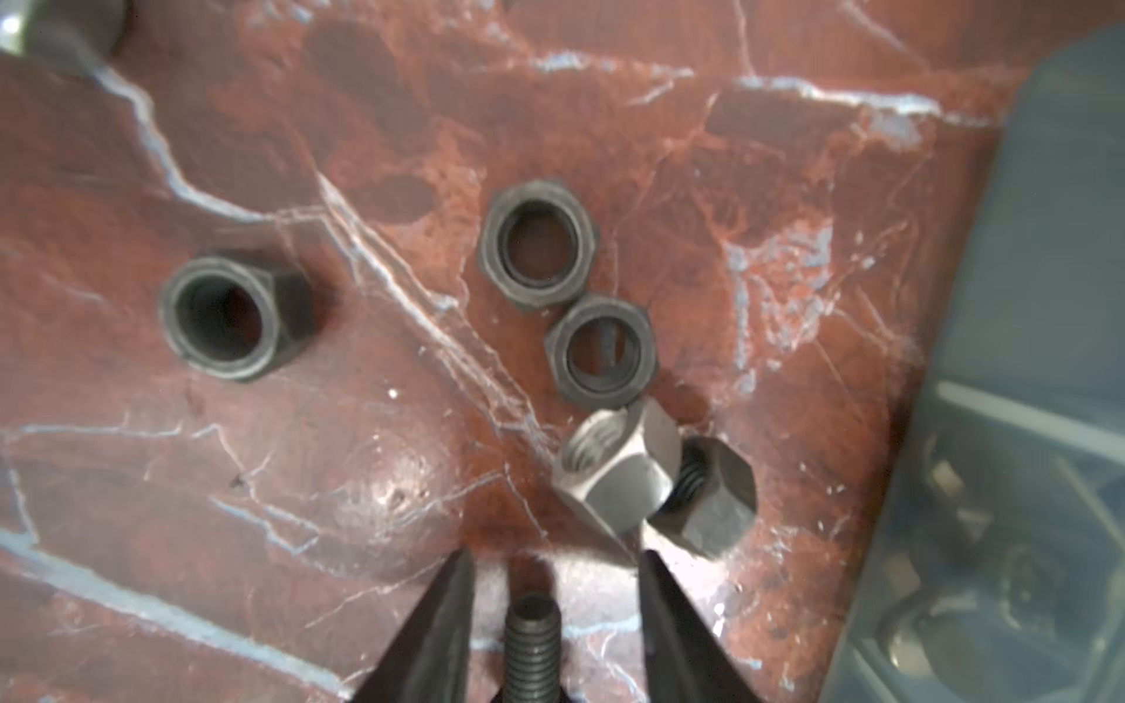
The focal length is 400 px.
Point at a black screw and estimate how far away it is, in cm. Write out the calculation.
Location: (533, 628)
Endpoints: (504, 647), (561, 647)
Apparent span = 561 − 504 = 57 px
Physical span ≈ 1.3 cm
Depth = focal length × physical span / apparent span = 400 × 1.3 / 57 = 9.1 cm
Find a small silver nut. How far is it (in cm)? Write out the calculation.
Location: (705, 518)
Endpoints: (688, 549), (732, 450)
Apparent span = √((732 − 688)² + (549 − 450)²) = 108 px
Physical span ≈ 2.0 cm
Depth = focal length × physical span / apparent span = 400 × 2.0 / 108 = 7.4 cm
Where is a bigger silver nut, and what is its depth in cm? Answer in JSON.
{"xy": [619, 460], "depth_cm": 6.9}
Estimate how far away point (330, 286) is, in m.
0.081
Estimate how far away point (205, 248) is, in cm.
7.9
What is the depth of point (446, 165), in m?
0.078
